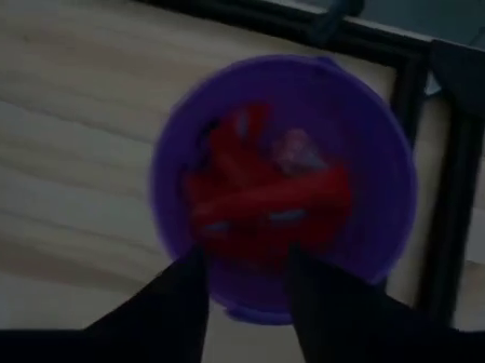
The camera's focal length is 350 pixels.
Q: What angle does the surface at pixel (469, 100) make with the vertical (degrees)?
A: 88
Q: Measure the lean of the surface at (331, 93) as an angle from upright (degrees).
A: 11
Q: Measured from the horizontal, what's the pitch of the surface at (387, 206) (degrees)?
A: 79
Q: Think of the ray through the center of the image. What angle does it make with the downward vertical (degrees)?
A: 12
